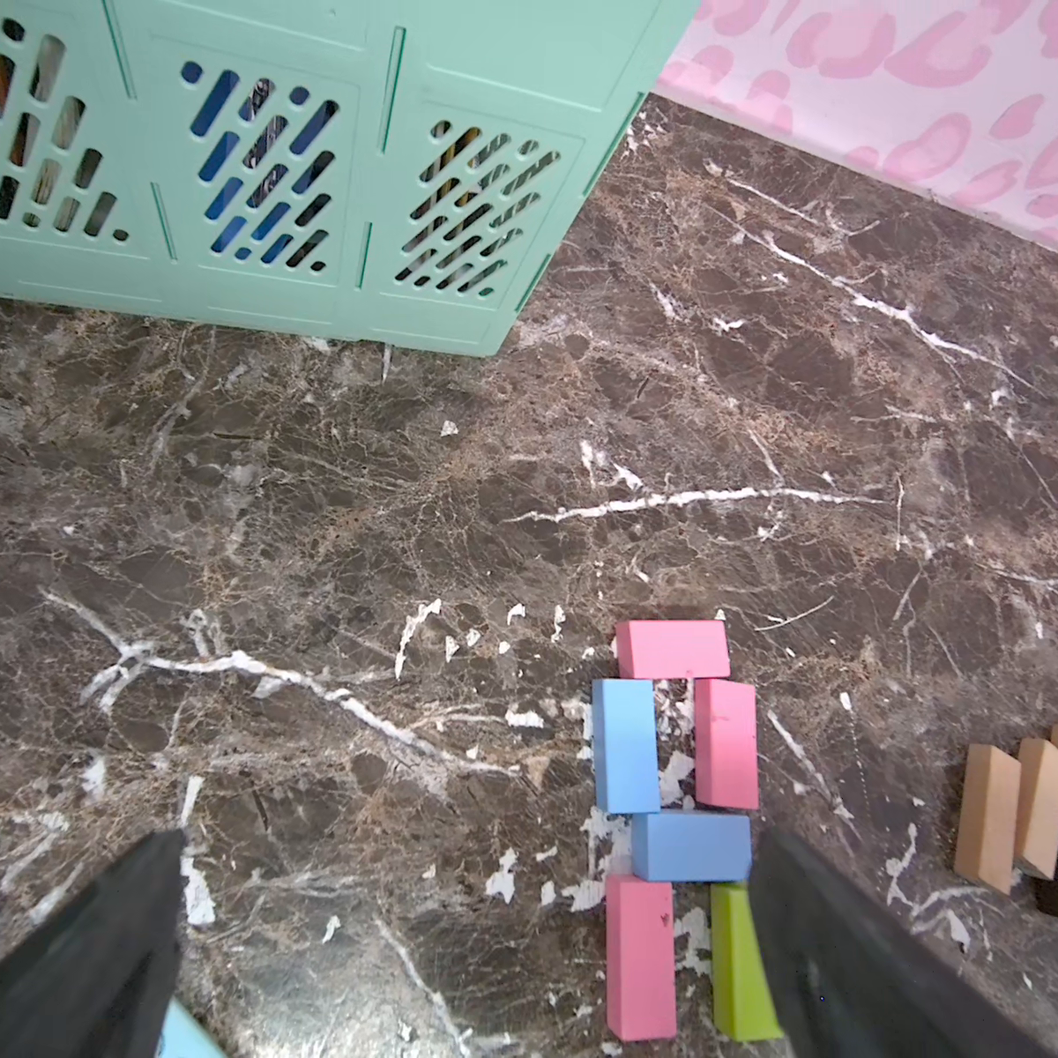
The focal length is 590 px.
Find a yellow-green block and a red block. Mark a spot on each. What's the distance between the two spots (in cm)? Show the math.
Yellow-green block: pixel (745, 1016), depth: about 28.2 cm
Red block: pixel (639, 901), depth: about 28.2 cm
Gap in the image plane: about 7.3 cm
Depth gap = 28.2 - 28.2 = 0.0 cm
Total distance = sqrt(gap in the image plane^2 + depth gap^2) = sqrt(7.3^2 + 0.0^2) = 7.3 cm
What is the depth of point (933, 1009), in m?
0.062
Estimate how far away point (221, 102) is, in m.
0.194
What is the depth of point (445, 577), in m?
0.308
